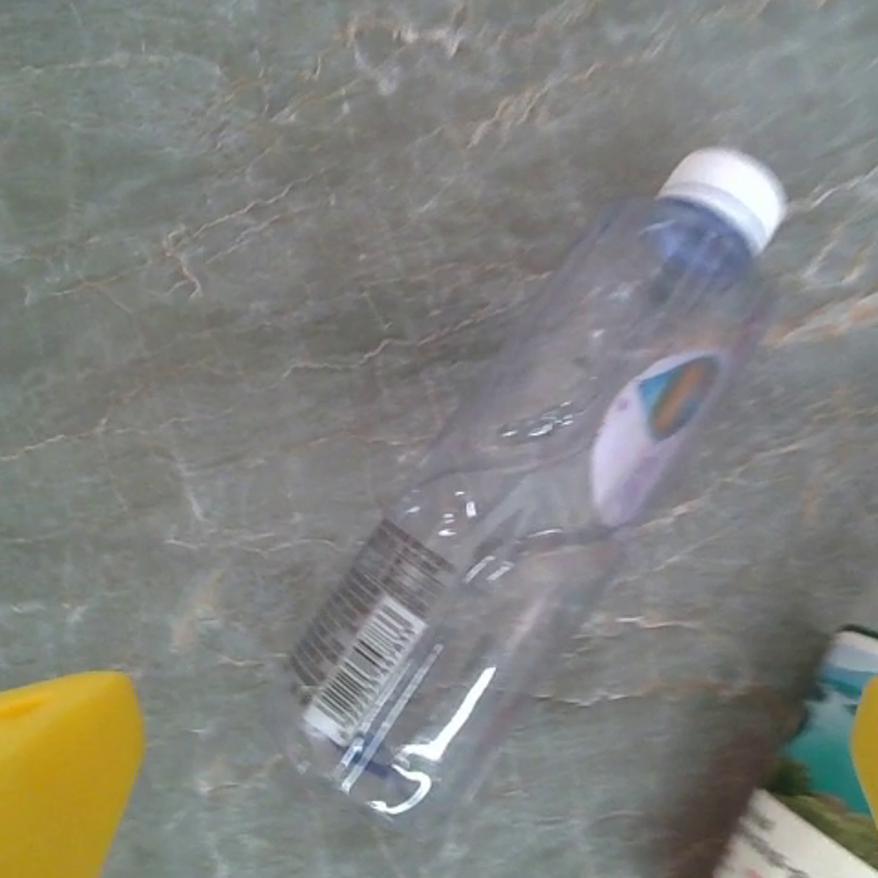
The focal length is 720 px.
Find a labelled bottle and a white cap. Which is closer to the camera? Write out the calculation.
Labelled bottle: pixel (456, 608), depth: about 15.3 cm
White cap: pixel (725, 182), depth: about 18.0 cm
Compare the depths: 15.3 < 18.0
Closer: labelled bottle
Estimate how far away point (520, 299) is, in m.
0.22
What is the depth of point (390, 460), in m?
0.21
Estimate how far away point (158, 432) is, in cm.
20.6
